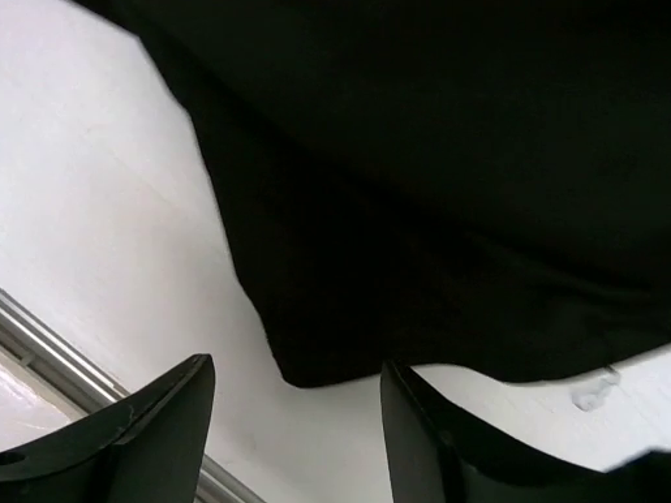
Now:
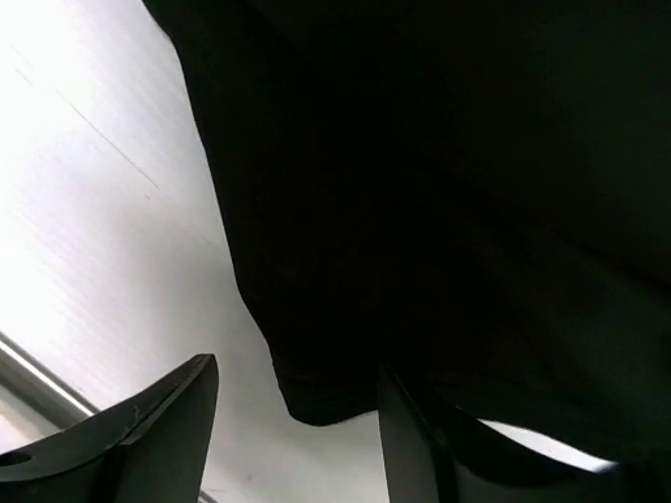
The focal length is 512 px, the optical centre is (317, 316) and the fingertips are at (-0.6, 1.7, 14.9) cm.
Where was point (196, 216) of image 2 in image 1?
[203, 230]
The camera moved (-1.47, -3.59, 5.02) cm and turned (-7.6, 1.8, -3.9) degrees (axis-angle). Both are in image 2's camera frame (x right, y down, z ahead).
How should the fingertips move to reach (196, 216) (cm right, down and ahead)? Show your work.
In image 1: (203, 230)
Lens distortion: small
Without the rotation = (203, 230) rotated by (7.6, -1.8, 3.9) degrees = (191, 149)
Shift in y = 149 - 216 = -67 px
Pixels from centre = 149 - 316 = -167 px
Depth = (focal length * move down - pixels from centre * move ahead) / shift = (512 * (-3.59) - (-167) * 5.02) / (-67) = (-1838.08 - (-838.34)) / (-67) = -999.74 / (-67) = 14.9 cm
Right of the camera = (x - centre x) * depth / focal length = (196 - 317) * 14.9 / 512 = -3.5 cm
Down from the camera = (y - centre y) * depth / focal length = (216 - 316) * 14.9 / 512 = -2.9 cm
From the fingertips = (right, down, depth) - fingertips = (-3.5, -2.9, 14.9) - (-0.6, 1.7, 14.9) = (-2.9, -4.6, 0.0) cm
Between the fingers? no
